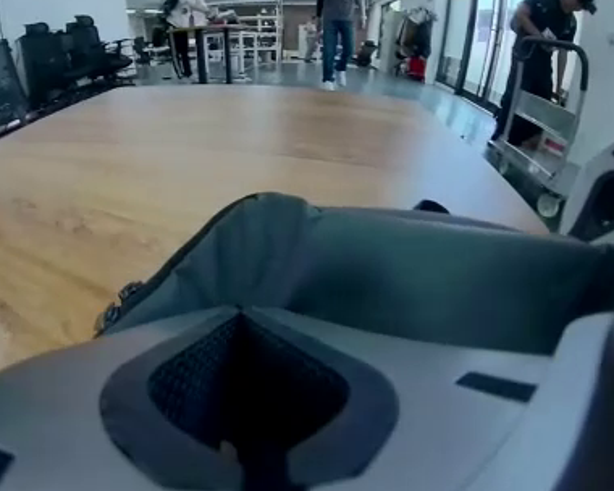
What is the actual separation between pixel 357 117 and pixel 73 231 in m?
0.493

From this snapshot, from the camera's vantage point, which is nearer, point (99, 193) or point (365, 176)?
point (99, 193)

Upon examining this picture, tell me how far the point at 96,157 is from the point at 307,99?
469 mm

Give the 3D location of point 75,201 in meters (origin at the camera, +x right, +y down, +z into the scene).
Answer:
(-0.240, -0.035, 0.178)

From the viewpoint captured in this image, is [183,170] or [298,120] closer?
[183,170]

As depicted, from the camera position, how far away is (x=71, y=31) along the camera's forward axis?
127.9 cm

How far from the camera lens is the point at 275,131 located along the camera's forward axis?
1.142ft

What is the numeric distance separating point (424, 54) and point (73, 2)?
6.233 metres

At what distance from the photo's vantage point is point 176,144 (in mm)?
285

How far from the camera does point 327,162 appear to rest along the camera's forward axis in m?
0.295

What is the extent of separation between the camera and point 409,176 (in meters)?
0.296

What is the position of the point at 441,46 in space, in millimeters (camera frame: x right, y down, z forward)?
(2847, -3484, 3585)

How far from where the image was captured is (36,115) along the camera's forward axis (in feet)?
4.420

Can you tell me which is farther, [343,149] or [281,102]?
[281,102]

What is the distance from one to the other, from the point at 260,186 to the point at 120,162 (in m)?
0.197

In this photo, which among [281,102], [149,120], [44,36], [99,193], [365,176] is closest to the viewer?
[99,193]

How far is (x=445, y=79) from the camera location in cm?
385.1

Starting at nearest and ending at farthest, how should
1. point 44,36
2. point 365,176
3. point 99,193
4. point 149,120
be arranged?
point 99,193 < point 365,176 < point 149,120 < point 44,36

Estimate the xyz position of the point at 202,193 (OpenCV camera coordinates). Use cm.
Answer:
(-10.2, -5.0, 22.1)

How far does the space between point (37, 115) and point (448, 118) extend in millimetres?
4738

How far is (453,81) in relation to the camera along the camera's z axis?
12.039ft

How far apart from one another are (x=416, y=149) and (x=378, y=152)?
0.244ft

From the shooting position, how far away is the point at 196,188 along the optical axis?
0.225m
